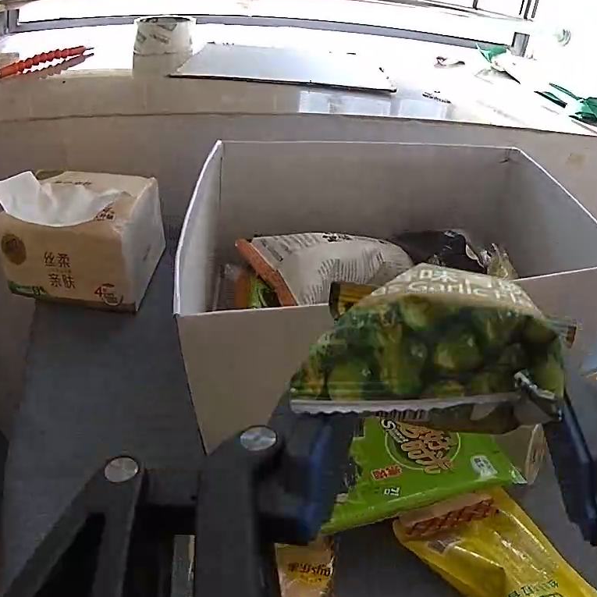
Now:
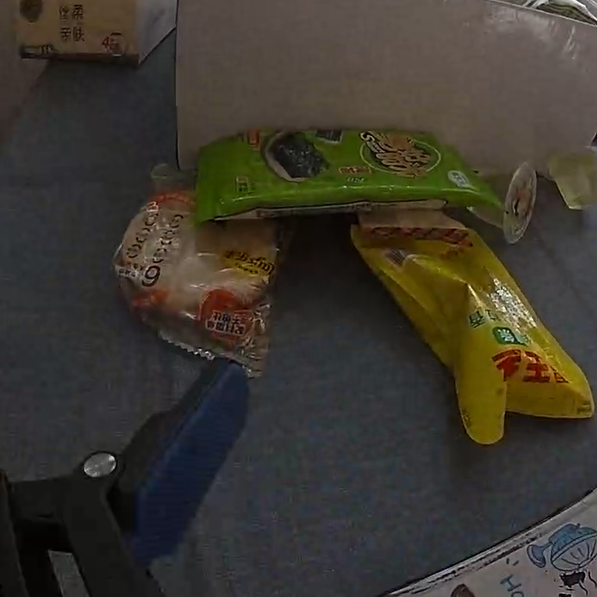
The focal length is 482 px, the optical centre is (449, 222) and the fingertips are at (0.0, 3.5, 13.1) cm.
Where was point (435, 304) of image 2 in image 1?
[476, 580]
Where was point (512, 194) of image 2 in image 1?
[530, 453]
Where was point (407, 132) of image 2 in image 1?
[423, 414]
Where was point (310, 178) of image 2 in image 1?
[350, 493]
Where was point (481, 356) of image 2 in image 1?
out of view
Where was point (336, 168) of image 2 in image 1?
[369, 472]
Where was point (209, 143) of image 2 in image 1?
[233, 438]
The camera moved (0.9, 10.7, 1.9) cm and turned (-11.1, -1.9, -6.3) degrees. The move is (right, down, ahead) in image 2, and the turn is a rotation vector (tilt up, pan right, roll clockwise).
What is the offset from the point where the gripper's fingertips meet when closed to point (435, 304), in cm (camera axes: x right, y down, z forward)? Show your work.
Match in image 1: (476, 580)
Lens distortion: too large to triangulate
Depth ≈ 20.7 cm
Right of the camera = (x − centre x) × depth ÷ focal length = (435 − 449) × 20.7 ÷ 482 = -0.6 cm
Down from the camera = (y − centre y) × depth ÷ focal length = (304 − 222) × 20.7 ÷ 482 = 3.5 cm
From the fingertips = (right, down, depth) − fingertips = (-0.6, 3.5, 20.7) − (0.0, 3.5, 13.1) = (-0.6, 0.0, 7.6) cm
Between the fingers? no
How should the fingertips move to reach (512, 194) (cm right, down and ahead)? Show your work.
Match in image 1: (530, 453)
Lens distortion: too large to triangulate
Depth ≈ 26.5 cm
Right of the camera = (x − centre x) × depth ÷ focal length = (512 − 449) × 26.5 ÷ 482 = 3.5 cm
Down from the camera = (y − centre y) × depth ÷ focal length = (194 − 222) × 26.5 ÷ 482 = -1.5 cm
From the fingertips = (right, down, depth) − fingertips = (3.5, -1.5, 26.5) − (0.0, 3.5, 13.1) = (3.5, -5.0, 13.4) cm
Between the fingers? no
